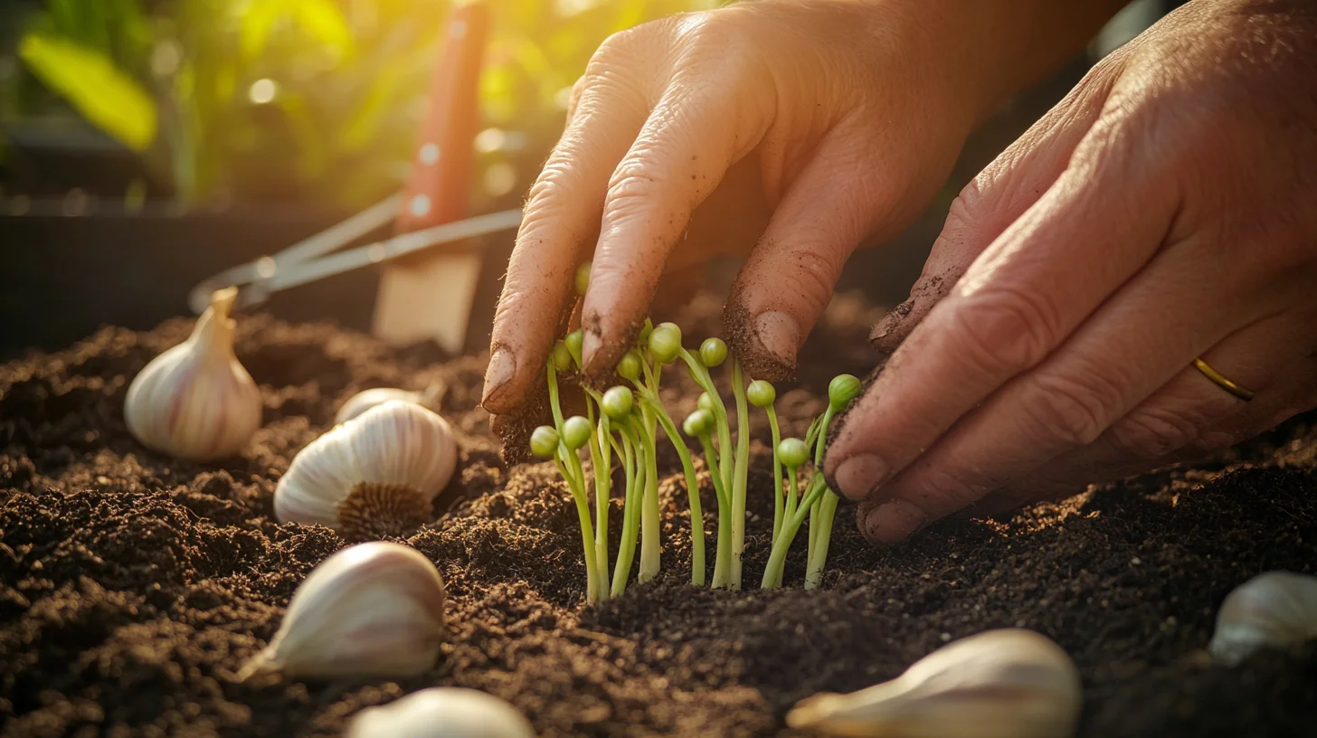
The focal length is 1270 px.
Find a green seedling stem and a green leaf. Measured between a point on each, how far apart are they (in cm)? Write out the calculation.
Green seedling stem: at (739, 473), depth ≈ 27.7 cm
Green leaf: at (92, 87), depth ≈ 60.9 cm
Difference across the image ≈ 32.9 cm
Depth difference = 60.9 − 27.7 = 33.2 cm
Distance = √(difference across the image² + depth difference²) = √(32.9² + 33.2²) = 46.7 cm
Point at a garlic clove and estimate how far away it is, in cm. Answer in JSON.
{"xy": [360, 617], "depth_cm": 23.2}
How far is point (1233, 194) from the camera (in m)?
0.248
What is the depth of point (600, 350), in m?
0.269
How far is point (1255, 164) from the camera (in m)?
0.250
